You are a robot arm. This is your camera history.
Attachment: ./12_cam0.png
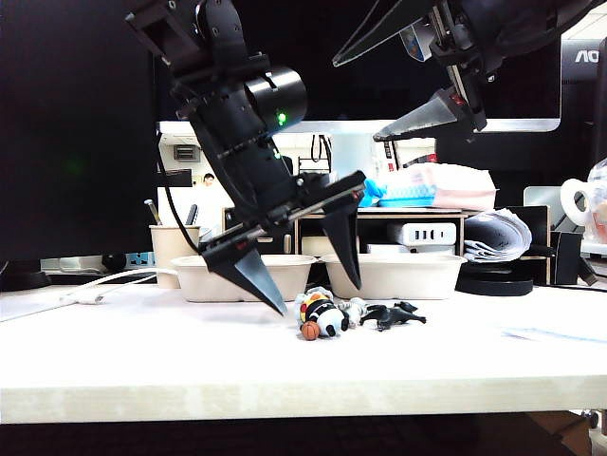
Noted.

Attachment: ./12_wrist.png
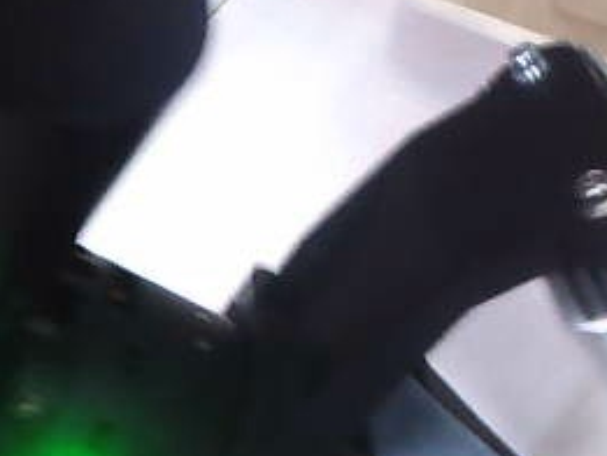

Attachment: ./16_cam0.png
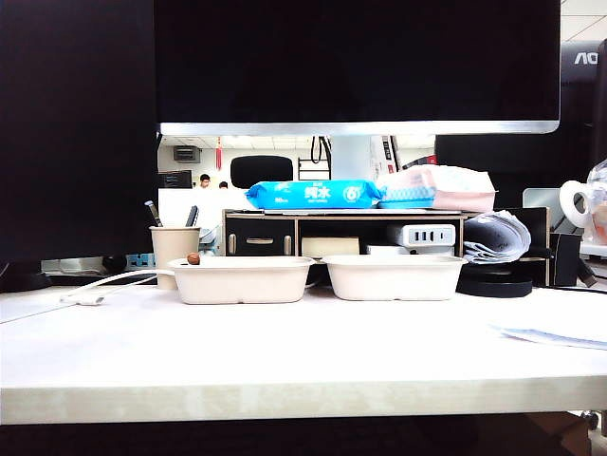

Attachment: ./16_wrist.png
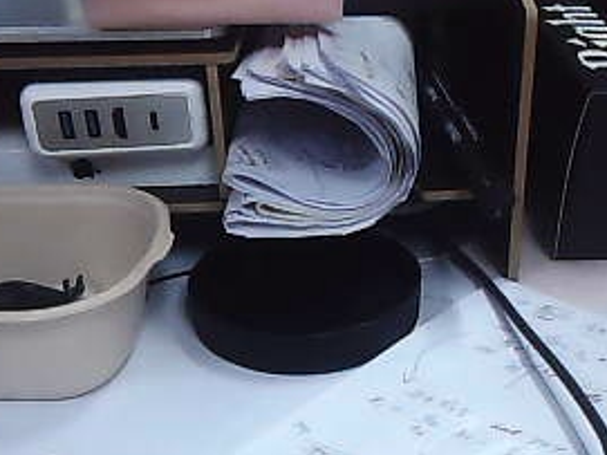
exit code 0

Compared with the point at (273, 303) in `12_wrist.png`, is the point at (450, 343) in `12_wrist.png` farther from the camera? yes
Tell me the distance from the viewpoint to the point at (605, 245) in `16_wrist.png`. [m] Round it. about 0.47 m
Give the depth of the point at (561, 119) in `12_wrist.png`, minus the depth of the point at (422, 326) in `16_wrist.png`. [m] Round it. -0.27 m
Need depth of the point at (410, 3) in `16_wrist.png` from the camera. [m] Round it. about 0.51 m
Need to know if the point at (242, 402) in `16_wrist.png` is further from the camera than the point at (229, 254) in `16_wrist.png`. no
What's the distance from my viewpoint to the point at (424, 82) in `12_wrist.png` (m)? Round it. about 0.39 m
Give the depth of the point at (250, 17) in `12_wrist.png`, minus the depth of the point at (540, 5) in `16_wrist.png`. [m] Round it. -0.11 m
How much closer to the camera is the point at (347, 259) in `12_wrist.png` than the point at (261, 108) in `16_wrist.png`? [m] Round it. 0.28 m
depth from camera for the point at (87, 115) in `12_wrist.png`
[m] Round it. about 0.12 m
